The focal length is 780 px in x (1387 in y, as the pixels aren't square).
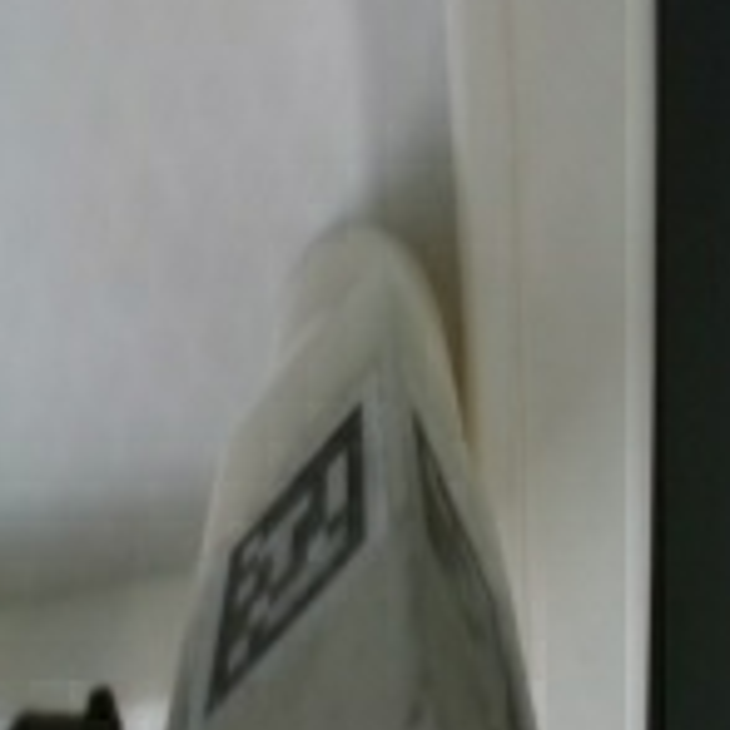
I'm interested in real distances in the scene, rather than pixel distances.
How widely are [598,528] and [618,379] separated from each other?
0.014m

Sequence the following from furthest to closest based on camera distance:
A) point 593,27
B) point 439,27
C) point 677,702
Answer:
point 677,702 → point 439,27 → point 593,27

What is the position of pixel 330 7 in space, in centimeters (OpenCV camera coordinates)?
(-0.6, -3.4, 13.2)

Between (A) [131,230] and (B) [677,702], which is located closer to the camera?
(A) [131,230]

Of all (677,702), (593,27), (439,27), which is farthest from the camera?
(677,702)

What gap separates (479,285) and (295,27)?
4.2 cm

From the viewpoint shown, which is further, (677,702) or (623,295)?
(677,702)

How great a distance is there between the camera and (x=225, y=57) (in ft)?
0.439

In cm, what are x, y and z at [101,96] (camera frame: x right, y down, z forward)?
(-4.5, -2.6, 13.5)

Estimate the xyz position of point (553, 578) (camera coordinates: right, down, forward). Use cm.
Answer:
(3.0, 1.9, 12.5)

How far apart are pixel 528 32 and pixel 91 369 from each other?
8.5 centimetres

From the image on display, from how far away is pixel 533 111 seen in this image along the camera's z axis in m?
0.110

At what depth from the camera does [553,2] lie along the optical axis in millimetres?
107

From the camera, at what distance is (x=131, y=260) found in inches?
5.54

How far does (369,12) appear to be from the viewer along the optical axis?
0.133m

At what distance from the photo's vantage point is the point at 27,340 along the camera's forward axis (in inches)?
5.64

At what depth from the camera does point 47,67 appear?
0.134 metres

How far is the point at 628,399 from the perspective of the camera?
11.9cm

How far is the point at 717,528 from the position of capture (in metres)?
0.156

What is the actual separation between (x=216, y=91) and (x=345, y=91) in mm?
22

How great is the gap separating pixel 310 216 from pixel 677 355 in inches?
2.82

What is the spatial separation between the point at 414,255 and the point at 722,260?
0.191 feet

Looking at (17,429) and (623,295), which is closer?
(623,295)
